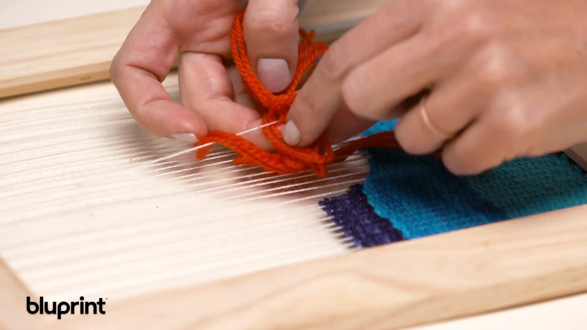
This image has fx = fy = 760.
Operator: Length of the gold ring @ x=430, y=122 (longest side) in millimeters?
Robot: I make the gold ring @ x=430, y=122 about 17 millimetres.
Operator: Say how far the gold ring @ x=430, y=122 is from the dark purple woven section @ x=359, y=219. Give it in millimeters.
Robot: I get 52 millimetres.
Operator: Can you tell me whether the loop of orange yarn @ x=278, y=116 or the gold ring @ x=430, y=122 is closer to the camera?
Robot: The gold ring, I think.
